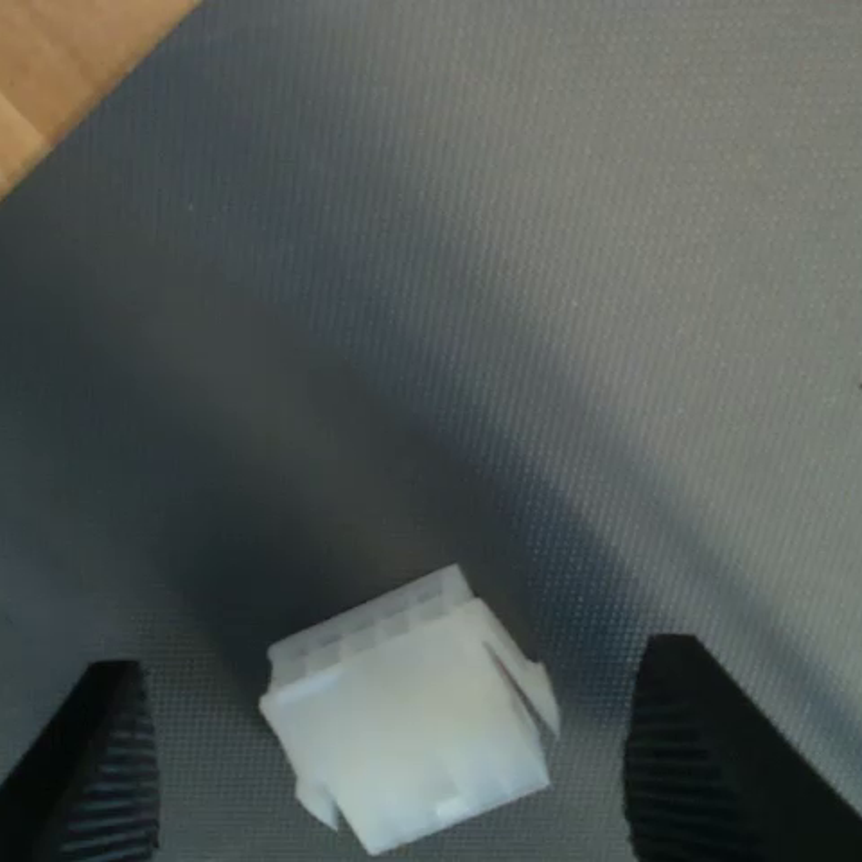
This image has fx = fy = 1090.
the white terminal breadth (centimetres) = 2.9
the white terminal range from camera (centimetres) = 11.7
